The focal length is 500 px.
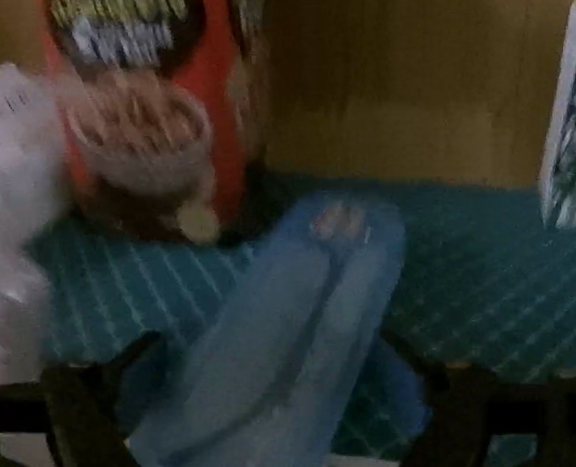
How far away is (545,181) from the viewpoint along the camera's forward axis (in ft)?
0.81

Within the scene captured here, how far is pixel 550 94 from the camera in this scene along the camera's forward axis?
24.5cm

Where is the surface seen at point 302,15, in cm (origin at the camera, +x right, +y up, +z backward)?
(0.8, 11.2, -24.1)

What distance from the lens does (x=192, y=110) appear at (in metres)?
0.17

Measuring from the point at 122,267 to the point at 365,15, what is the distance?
171mm

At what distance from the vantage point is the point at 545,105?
24.9 centimetres

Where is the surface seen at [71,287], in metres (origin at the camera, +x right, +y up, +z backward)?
(-0.094, -0.024, -0.203)

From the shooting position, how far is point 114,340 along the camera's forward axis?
7.13 inches

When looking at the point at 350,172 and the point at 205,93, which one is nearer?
the point at 205,93

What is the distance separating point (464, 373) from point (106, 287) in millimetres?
162

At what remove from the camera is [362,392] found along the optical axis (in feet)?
0.52

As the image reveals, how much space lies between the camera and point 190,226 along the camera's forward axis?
213mm

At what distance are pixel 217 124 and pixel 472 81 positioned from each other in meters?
0.15

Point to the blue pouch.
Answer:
[289, 329]

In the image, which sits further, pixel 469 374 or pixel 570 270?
pixel 570 270

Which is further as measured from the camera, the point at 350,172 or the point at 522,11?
the point at 350,172

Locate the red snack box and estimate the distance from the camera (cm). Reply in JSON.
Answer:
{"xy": [146, 58], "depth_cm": 16.2}

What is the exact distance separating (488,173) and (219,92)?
0.584 feet

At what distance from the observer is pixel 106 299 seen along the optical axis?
0.652 ft
